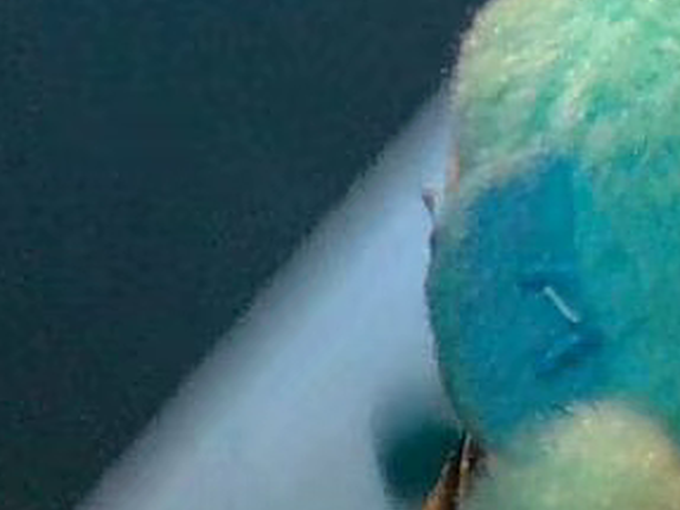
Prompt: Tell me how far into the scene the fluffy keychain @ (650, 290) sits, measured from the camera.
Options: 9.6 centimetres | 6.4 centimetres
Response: 6.4 centimetres

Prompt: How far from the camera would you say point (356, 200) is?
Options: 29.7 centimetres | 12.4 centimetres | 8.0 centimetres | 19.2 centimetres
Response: 12.4 centimetres

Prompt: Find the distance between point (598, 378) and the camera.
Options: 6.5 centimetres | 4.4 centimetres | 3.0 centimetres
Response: 6.5 centimetres

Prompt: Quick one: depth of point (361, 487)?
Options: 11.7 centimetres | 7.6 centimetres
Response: 11.7 centimetres

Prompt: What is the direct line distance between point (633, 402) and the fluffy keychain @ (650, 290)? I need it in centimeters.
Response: 0.8 centimetres

